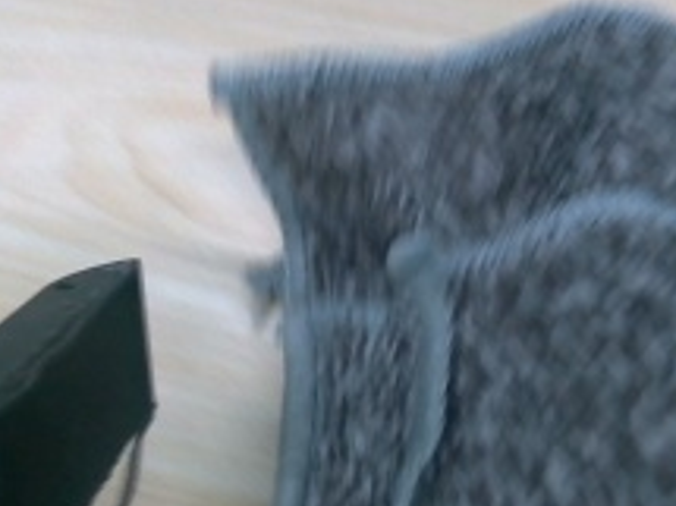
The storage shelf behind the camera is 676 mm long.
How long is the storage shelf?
676 mm

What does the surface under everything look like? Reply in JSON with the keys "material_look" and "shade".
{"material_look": "wood grain", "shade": "pale"}

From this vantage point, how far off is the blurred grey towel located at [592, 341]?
9.7 centimeters

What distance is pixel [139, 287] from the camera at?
8.9 centimeters

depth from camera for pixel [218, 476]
11.6 centimeters

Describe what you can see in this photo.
A speckled grey cloth with blue-grey edging lies in layers on a pale, wood-grained surface. A dark, angular piece, probably part of the gripper, comes in from the left. The picture is rather blurry.

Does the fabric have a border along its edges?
Yes, it does.

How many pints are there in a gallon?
8 pints

